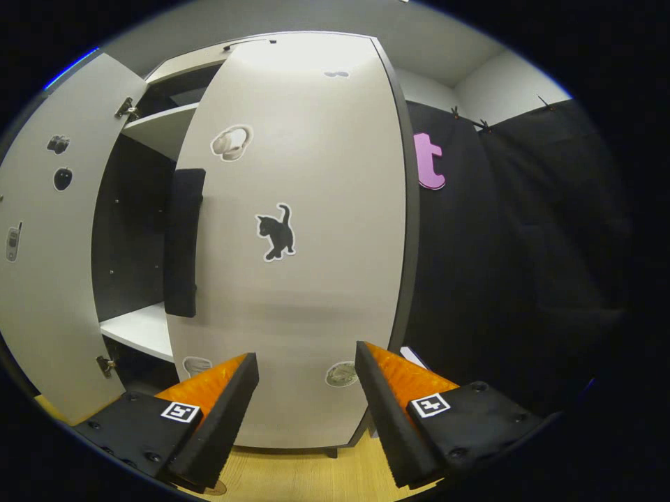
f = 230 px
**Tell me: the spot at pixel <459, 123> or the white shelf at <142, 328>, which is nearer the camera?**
I'd say the white shelf at <142, 328>.

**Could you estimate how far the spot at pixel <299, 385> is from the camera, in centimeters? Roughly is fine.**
I'd estimate 23 cm.

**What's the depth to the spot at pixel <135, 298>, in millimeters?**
The depth is 365 mm.

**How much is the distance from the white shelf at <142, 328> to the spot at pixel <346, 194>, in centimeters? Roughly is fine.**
My estimate is 46 cm.

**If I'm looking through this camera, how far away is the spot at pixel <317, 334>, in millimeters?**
The depth is 229 mm.

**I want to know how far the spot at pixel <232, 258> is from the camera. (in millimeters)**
The camera is 212 mm from the spot at pixel <232, 258>.

